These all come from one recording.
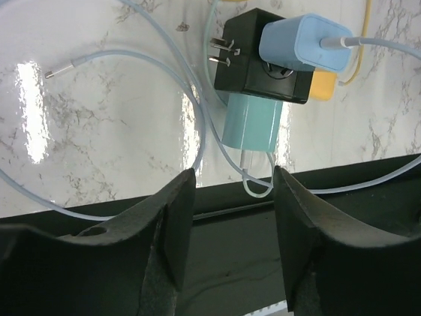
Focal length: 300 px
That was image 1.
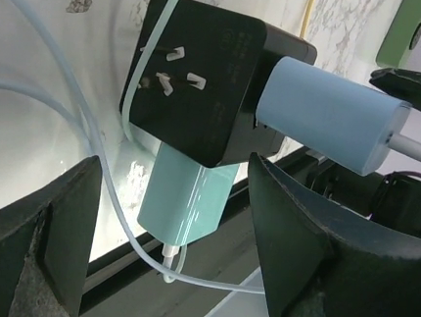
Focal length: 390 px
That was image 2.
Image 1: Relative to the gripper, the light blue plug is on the right.
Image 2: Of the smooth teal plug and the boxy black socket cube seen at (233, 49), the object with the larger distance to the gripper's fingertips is the boxy black socket cube.
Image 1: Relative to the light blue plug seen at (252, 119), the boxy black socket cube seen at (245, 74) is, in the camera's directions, 0.6 cm to the left, 3.0 cm up and 1.8 cm back.
